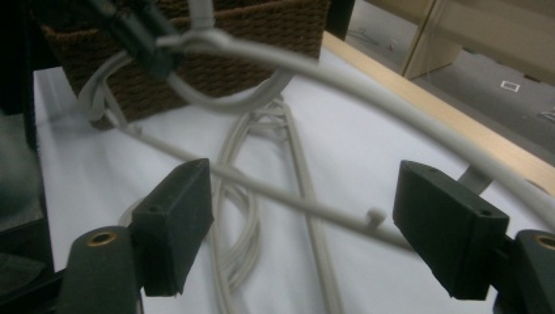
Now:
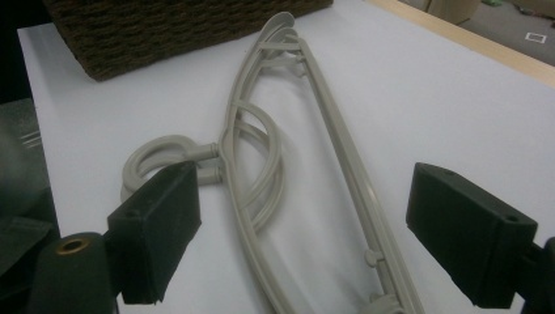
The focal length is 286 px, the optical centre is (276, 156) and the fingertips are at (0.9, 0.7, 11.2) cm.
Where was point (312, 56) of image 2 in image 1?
[293, 124]
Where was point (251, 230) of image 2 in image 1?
[226, 290]
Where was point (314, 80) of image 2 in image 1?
[292, 146]
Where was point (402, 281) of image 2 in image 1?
out of view
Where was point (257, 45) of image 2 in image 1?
[247, 104]
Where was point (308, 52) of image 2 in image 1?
[290, 120]
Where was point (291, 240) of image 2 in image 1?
[262, 299]
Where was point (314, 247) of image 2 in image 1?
[280, 308]
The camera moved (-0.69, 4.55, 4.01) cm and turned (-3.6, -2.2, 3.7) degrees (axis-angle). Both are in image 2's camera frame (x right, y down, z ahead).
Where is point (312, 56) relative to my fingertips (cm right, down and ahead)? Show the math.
Same point in image 1: (293, 124)
Lens distortion: small
Without the rotation = (293, 124) rotated by (3.6, 2.2, -3.7) degrees = (302, 104)
Parallax in y = 104 - 56 = 48 px
Pixels from centre = 104 - 156 = -52 px
Depth = (focal length * move down - pixels from centre * move ahead) / parallax = (286 * 4.55 - (-52) * 4.01) / 48 = (1301.3 - (-208.52)) / 48 = 1509.82 / 48 = 31.5 cm
Right of the camera = (x - centre x) * depth / focal length = (312 - 276) * 31.5 / 286 = 4.0 cm
Down from the camera = (y - centre y) * depth / focal length = (56 - 156) * 31.5 / 286 = -11.0 cm
Offset = (right, down, depth) - fingertips = (4.0, -11.0, 31.5) - (0.9, 0.7, 11.2) = (3.1, -11.7, 20.3) cm
If I closed now, would that point be between the fingertips? no
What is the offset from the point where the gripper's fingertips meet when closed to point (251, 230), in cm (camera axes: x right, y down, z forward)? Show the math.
Same point in image 1: (226, 290)
Lens distortion: small
Without the rotation = (226, 290) rotated by (3.6, 2.2, -3.7) degrees = (246, 271)
Parallax in y = 271 - 230 = 41 px
Pixels from centre = 271 - 156 = 115 px
Depth = (focal length * move down - pixels from centre * move ahead) / parallax = (286 * 4.55 - 115 * 4.01) / 41 = (1301.3 - 461.15) / 41 = 840.15 / 41 = 20.5 cm
Right of the camera = (x - centre x) * depth / focal length = (251 - 276) * 20.5 / 286 = -1.8 cm
Down from the camera = (y - centre y) * depth / focal length = (230 - 156) * 20.5 / 286 = 5.3 cm
Offset = (right, down, depth) - fingertips = (-1.8, 5.3, 20.5) - (0.9, 0.7, 11.2) = (-2.7, 4.6, 9.3) cm
If I closed now, would that point be between the fingertips? no
